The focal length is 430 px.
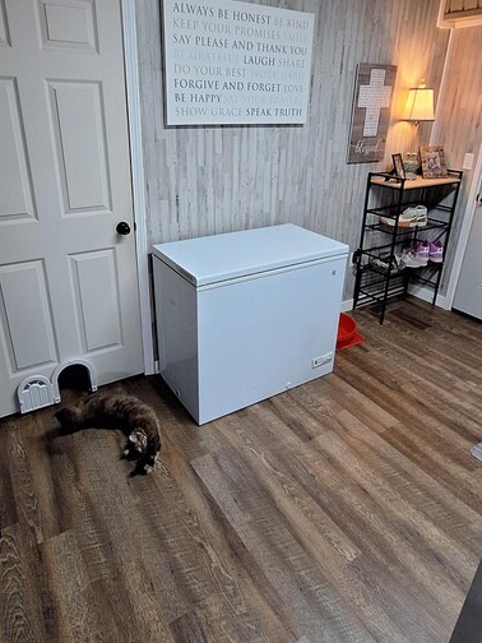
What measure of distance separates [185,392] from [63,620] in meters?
1.04

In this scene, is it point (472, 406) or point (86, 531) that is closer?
point (86, 531)

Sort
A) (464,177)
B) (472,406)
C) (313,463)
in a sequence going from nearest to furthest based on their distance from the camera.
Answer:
(313,463)
(472,406)
(464,177)

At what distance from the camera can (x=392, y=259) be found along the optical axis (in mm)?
3075

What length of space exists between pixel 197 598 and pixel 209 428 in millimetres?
801

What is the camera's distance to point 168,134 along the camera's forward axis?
81.8 inches

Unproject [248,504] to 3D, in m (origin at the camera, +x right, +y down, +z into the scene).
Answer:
(0.03, 0.73, 1.79)

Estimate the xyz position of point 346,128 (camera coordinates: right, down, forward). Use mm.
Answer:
(694, -1286, 2708)

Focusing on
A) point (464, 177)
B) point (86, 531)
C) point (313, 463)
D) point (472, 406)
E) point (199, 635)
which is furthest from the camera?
point (464, 177)

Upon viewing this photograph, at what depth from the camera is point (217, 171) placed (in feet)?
7.56

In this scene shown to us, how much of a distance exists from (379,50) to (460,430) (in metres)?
2.35

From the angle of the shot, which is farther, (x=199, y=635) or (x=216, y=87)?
(x=216, y=87)

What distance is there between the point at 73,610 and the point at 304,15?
284cm

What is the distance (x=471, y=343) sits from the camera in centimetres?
297

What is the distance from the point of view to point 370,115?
277cm

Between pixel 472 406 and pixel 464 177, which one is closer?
pixel 472 406

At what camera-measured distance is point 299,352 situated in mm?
2379

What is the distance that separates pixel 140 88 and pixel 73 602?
2059 millimetres

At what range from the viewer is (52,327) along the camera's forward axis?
214 centimetres

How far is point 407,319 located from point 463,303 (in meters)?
0.47

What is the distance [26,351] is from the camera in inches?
83.4

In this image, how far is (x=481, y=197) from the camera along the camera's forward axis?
2976 mm

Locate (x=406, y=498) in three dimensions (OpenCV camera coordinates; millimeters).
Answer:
(683, 717, 1836)
